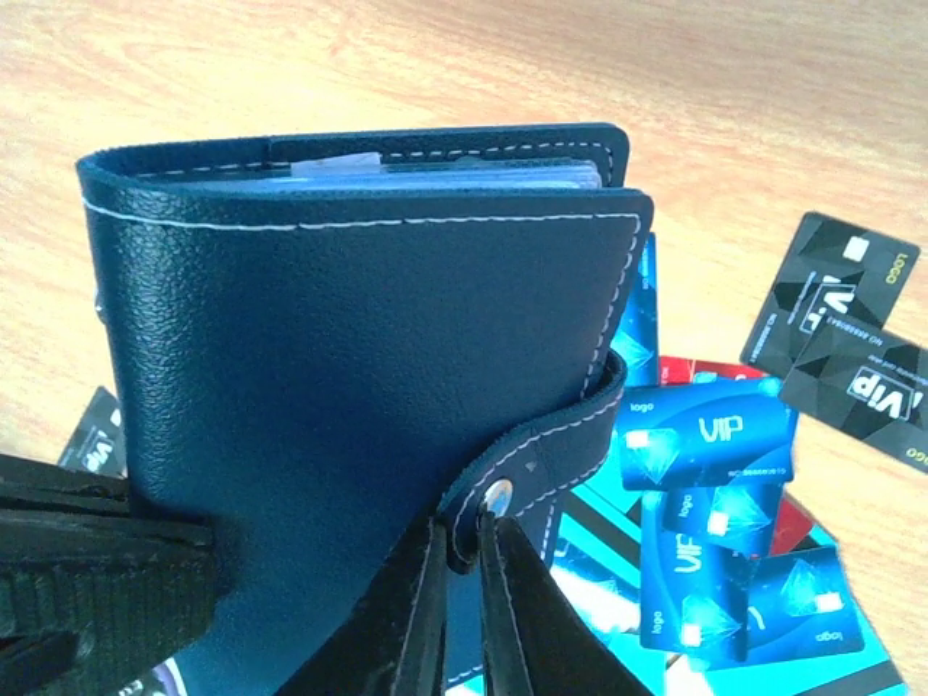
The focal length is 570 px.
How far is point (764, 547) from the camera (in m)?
0.29
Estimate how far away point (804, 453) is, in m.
0.29
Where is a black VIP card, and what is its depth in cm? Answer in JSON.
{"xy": [846, 268], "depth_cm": 28.7}
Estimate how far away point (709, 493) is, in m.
0.30
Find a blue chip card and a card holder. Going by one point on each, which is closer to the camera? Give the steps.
Blue chip card: at (717, 434), depth ≈ 29.9 cm
Card holder: at (324, 348), depth ≈ 7.1 cm
Depths: 7.1 < 29.9
Closer to the camera: card holder
